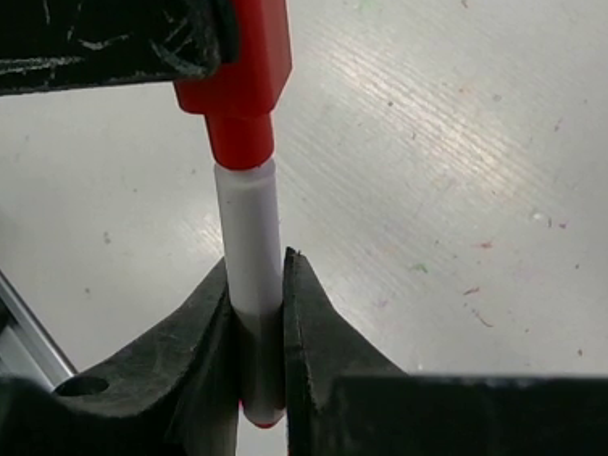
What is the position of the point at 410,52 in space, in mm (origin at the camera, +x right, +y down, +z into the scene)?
(66, -110, 392)

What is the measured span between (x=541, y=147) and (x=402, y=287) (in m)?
0.112

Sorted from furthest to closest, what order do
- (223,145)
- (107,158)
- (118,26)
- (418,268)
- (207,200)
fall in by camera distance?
(107,158) > (207,200) > (418,268) > (223,145) > (118,26)

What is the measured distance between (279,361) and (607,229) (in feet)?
1.003

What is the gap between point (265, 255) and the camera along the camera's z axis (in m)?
0.103

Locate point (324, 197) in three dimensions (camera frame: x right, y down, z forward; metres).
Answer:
(0.013, -0.020, 0.402)

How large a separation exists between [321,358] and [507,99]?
0.319 meters

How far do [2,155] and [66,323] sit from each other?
0.155 metres

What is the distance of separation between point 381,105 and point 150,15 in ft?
1.118

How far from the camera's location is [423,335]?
37.0 centimetres

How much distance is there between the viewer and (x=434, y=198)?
377 millimetres

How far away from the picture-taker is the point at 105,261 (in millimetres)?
458

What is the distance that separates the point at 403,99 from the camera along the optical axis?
15.36 inches

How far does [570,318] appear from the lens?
1.128ft

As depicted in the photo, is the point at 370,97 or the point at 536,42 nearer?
the point at 536,42

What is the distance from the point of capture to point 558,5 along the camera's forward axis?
363mm

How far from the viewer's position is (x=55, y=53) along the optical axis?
71mm

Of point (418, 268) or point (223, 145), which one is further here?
point (418, 268)

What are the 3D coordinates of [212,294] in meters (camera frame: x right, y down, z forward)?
(-0.016, 0.011, 0.112)

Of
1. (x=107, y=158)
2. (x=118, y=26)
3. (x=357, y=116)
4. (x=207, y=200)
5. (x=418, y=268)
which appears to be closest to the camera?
(x=118, y=26)

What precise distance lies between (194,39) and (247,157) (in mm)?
25

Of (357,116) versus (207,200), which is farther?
(207,200)

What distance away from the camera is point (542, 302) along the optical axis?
1.146ft
